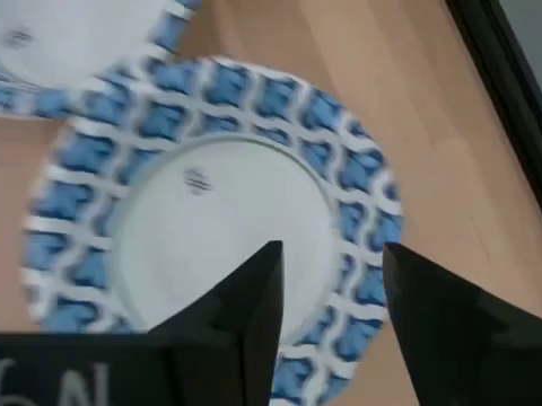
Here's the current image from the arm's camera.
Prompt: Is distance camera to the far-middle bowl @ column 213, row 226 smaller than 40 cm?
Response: Yes

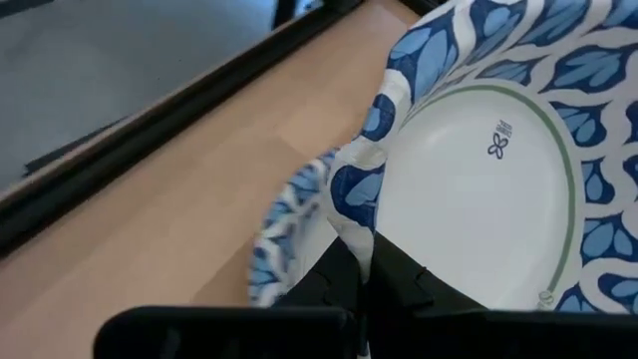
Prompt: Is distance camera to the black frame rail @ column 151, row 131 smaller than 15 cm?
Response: No

